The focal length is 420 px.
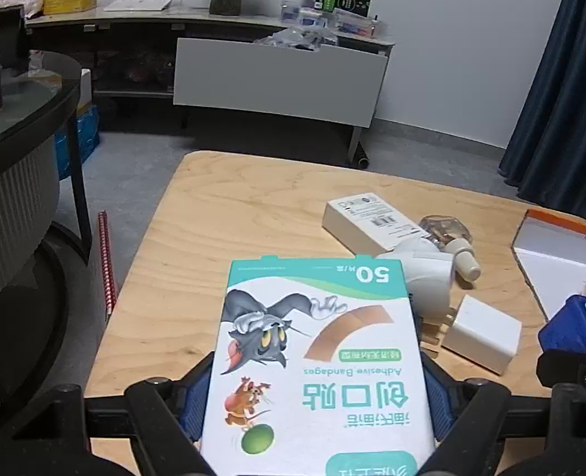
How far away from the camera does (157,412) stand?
84mm

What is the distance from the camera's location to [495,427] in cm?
7.3

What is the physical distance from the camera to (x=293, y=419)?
110mm

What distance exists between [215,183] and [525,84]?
1673 millimetres

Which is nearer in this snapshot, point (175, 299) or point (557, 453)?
point (557, 453)

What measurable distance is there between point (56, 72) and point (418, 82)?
143.7 centimetres

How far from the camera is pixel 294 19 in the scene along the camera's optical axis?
4.012 ft

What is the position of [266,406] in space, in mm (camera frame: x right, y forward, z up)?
(-8, 114, -49)

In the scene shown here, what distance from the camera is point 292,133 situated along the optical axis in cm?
154.1

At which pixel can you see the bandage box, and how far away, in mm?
(318, 365), 123 mm

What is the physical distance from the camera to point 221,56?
1.080m

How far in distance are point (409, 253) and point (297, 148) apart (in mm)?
1202

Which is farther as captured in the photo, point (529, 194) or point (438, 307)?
point (529, 194)

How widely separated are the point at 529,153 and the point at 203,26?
1317mm

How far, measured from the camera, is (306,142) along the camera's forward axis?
149.0cm

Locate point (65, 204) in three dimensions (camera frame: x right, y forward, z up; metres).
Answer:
(-0.597, 0.973, 0.095)

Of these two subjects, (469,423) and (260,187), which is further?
(260,187)

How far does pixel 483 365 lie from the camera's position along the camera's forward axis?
0.258 metres
